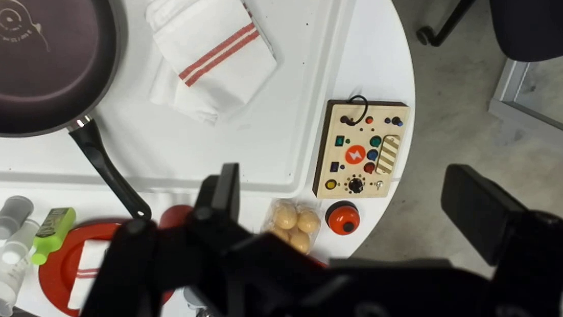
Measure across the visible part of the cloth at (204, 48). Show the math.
Actual size ≈ 17.4 cm
Edge pixels: (156, 77), (254, 20)
Size in pixels = √((254 − 156)² + (77 − 20)²) = 113 px
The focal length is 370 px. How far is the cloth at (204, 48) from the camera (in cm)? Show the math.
Depth = focal length × actual size / size in pixels = 370 × 17.4 / 113 = 57.0 cm
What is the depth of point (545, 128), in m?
1.46
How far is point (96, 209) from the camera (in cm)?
67.5
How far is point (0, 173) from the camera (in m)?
0.62
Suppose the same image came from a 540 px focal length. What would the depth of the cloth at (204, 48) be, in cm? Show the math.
Depth = focal length × actual size / size in pixels = 540 × 17.4 / 113 = 83.2 cm
